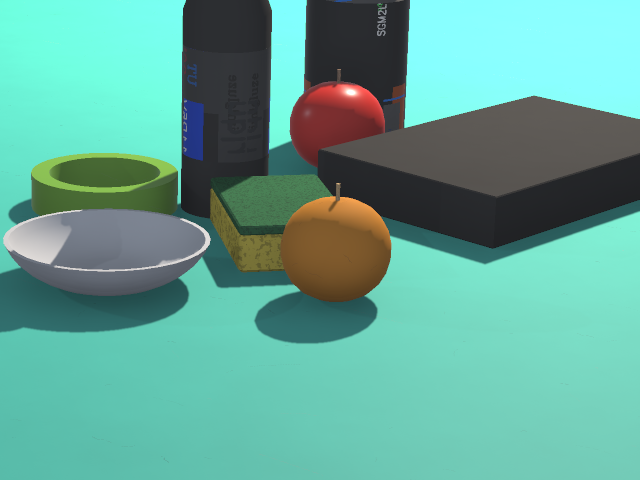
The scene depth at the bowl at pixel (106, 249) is 124 cm.
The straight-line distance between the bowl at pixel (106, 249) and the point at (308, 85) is 32 cm.
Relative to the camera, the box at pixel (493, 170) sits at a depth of 133 cm.
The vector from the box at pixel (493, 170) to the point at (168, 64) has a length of 52 cm.
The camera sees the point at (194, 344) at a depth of 110 cm.
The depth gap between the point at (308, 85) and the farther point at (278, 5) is 56 cm.
